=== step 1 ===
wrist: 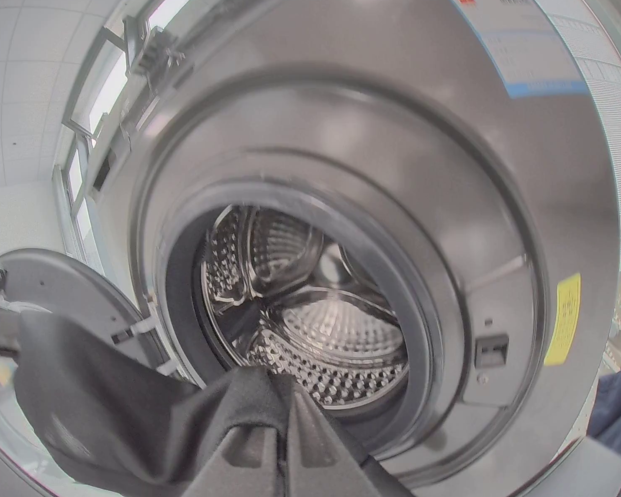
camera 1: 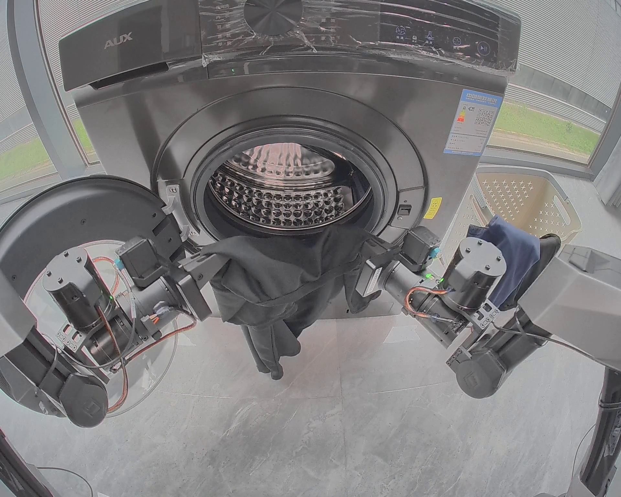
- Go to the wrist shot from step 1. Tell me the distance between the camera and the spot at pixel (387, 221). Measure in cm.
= 12.3
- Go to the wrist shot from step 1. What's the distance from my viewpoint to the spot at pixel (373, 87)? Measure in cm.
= 10.3
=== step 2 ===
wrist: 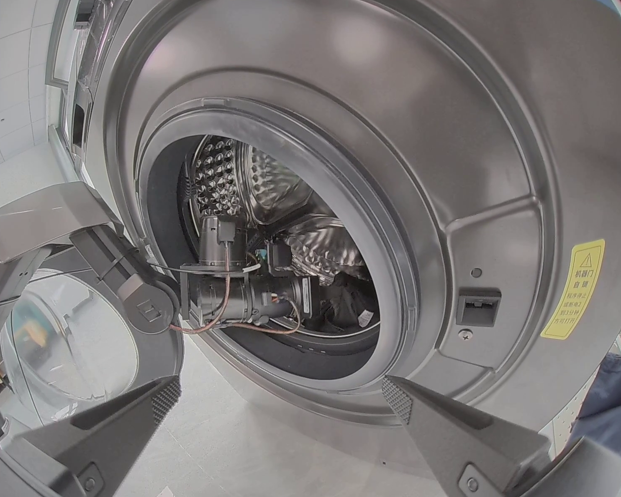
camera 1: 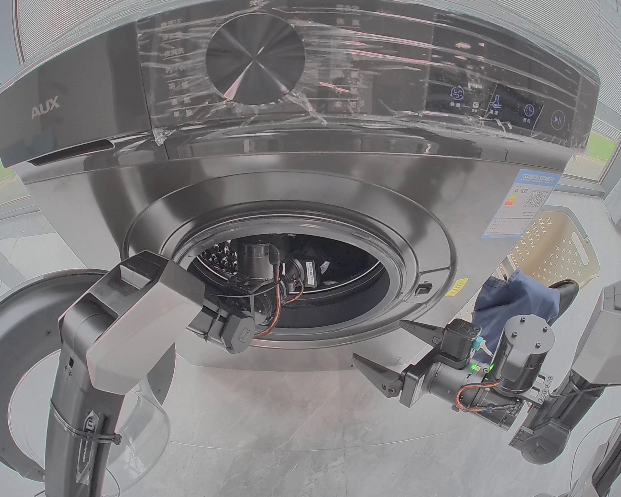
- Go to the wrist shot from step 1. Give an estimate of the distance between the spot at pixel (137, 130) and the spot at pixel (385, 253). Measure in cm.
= 27.0
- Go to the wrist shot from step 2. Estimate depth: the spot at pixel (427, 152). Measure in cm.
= 7.9
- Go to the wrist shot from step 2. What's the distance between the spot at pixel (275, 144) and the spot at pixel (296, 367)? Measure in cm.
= 26.6
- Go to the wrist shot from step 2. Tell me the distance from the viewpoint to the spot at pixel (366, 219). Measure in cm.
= 10.3
